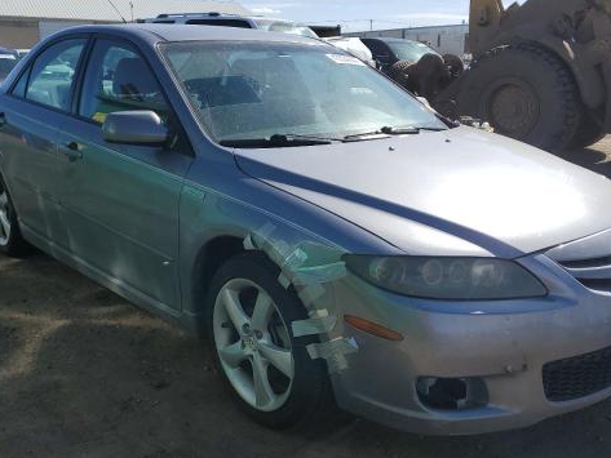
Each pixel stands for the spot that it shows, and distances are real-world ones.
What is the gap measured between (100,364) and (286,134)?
1458mm

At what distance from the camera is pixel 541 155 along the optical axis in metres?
3.39

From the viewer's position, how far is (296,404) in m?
2.51

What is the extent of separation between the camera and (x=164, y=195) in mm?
2961

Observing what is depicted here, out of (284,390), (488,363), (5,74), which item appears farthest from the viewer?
(5,74)

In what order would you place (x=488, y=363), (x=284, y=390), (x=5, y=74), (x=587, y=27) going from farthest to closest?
(x=5, y=74) → (x=587, y=27) → (x=284, y=390) → (x=488, y=363)

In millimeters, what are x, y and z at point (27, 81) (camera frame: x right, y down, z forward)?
(-1809, -962, 4374)

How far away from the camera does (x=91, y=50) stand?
3.74 m

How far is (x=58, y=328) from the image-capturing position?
145 inches

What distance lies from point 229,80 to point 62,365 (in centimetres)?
162

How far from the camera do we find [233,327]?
2.84 meters

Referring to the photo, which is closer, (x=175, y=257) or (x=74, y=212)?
(x=175, y=257)

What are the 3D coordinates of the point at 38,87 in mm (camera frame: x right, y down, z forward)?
(-1695, -903, 4253)

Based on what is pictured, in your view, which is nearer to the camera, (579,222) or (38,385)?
(579,222)

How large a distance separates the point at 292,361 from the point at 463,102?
748 cm

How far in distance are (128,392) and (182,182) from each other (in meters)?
1.00

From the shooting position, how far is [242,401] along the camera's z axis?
278cm

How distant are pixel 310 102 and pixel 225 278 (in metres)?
1.13

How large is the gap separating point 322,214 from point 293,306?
0.36 meters

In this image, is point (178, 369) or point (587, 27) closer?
point (178, 369)

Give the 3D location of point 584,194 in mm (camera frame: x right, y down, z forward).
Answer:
(1205, -150, 2794)

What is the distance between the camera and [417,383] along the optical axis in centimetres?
224

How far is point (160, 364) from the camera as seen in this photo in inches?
130
